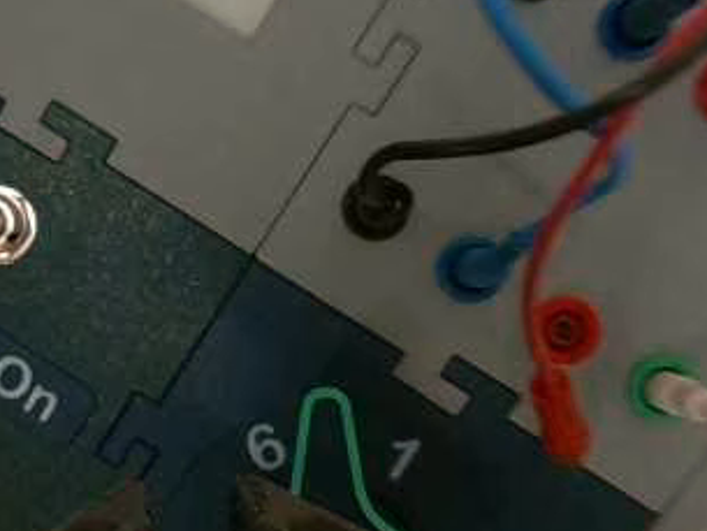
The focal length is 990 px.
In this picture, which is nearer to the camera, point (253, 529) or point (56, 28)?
point (253, 529)

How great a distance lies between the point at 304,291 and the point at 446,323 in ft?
0.097

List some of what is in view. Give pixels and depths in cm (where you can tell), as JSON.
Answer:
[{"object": "red socket", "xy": [569, 330], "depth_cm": 21.3}, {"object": "red wire", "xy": [557, 416]}]

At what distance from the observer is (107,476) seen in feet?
0.671

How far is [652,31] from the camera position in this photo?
0.208m

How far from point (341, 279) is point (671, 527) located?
8.4cm

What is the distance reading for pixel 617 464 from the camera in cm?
21.5

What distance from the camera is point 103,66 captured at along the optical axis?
0.204 metres

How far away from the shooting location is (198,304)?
20.6cm

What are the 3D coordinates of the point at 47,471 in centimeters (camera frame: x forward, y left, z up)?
(20.3, 6.6, -4.5)

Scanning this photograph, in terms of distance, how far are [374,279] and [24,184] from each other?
7.6cm

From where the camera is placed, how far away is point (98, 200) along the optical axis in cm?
20.4

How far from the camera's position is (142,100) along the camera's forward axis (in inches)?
8.09

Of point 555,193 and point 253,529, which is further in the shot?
point 555,193

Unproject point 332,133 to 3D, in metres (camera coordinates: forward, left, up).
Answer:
(0.209, 0.005, 0.027)

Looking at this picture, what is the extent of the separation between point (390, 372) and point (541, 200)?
4.6 cm

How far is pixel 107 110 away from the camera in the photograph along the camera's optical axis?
0.204 metres
